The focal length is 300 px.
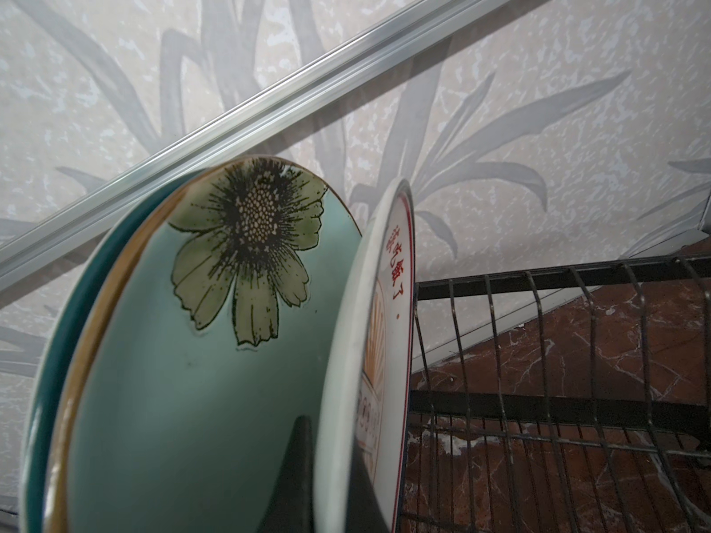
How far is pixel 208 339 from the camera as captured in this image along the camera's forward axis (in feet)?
0.32

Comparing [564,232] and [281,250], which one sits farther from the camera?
[564,232]

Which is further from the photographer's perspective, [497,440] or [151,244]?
[497,440]

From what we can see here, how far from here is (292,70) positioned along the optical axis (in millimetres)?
261

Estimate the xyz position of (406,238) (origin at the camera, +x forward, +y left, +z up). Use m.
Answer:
(0.175, -0.028, 0.015)

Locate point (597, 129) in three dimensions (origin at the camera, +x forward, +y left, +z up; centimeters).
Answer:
(37.1, -27.6, 14.8)

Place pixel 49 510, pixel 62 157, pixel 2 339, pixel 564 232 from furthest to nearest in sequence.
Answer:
1. pixel 564 232
2. pixel 2 339
3. pixel 62 157
4. pixel 49 510

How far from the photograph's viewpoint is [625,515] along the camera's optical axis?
0.29 metres

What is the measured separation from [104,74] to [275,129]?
0.14 metres

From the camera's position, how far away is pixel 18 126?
226 mm

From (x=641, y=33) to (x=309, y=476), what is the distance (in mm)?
470

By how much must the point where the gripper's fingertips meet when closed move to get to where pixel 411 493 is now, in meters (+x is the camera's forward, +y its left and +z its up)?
(0.262, -0.072, -0.196)

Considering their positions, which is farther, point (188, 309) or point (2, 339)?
point (2, 339)

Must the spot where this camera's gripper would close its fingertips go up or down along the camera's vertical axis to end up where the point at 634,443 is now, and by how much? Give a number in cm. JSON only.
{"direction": "down", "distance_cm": 11.4}

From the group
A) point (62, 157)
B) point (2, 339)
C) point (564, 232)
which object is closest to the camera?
point (62, 157)

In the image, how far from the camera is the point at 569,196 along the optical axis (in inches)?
16.16

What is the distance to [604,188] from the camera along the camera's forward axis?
417 millimetres

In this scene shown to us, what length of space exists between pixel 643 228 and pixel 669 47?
0.731 ft

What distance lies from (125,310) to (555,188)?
1.515 feet

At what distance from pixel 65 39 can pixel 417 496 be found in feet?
1.72

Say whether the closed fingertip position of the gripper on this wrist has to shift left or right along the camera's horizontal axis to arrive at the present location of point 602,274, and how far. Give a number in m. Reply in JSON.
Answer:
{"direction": "right", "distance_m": 0.154}

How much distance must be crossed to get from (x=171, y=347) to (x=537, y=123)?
40.3 cm

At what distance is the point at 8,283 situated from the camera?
24.9 cm

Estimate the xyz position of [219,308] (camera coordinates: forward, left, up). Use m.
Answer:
(0.102, 0.049, -0.014)

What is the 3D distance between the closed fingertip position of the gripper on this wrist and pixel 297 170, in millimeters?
106

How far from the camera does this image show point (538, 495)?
321 millimetres

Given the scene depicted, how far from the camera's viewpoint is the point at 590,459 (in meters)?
0.33
